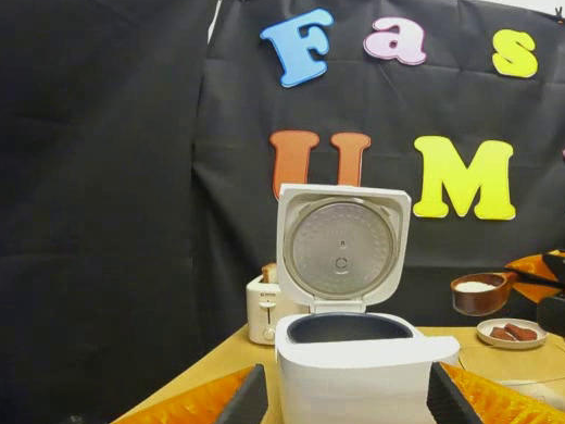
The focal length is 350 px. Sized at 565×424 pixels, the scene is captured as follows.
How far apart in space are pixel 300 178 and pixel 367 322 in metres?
0.585

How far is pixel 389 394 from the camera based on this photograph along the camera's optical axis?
1.021ft

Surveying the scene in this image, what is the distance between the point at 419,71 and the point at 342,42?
0.928ft

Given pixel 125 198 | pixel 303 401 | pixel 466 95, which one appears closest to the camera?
pixel 303 401

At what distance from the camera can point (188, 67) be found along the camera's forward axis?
38.54 inches

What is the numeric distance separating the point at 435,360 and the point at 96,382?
0.827m

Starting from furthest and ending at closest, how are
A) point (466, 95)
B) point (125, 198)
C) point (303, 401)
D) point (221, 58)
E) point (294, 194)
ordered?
point (221, 58) → point (466, 95) → point (125, 198) → point (294, 194) → point (303, 401)

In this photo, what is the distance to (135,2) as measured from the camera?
73.7cm

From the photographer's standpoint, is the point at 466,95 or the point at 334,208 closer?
the point at 334,208

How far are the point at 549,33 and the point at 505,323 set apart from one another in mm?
1161

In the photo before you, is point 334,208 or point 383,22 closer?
point 334,208

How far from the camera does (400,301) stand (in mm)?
943

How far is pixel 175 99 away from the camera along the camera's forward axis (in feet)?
3.132

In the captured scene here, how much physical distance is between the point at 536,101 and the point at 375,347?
3.440 ft

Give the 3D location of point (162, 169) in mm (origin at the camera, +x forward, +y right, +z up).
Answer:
(937, -344, 135)

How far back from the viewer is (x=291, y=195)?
0.530 meters

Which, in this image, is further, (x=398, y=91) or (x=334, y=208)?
(x=398, y=91)

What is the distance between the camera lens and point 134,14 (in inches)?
29.57

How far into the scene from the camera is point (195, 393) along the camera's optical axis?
0.115 meters

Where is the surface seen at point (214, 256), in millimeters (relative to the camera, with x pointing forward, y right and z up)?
(1051, -213, -150)

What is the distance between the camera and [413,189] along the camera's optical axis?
0.963 metres

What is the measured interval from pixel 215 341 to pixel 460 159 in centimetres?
100.1

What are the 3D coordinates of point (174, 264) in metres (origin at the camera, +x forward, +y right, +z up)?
(0.974, -0.321, -0.169)
